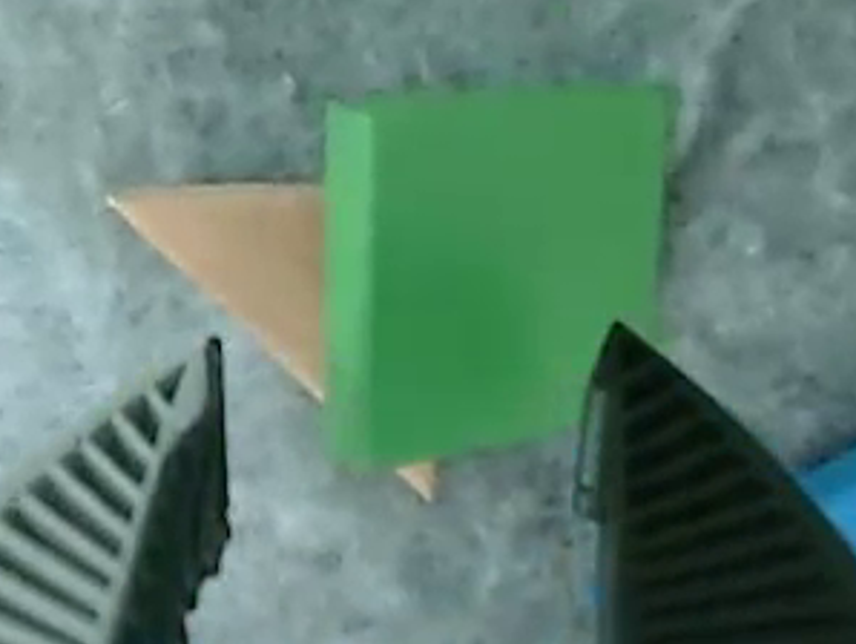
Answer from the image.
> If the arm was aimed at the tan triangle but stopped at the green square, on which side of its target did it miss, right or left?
right
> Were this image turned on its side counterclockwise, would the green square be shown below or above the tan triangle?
above
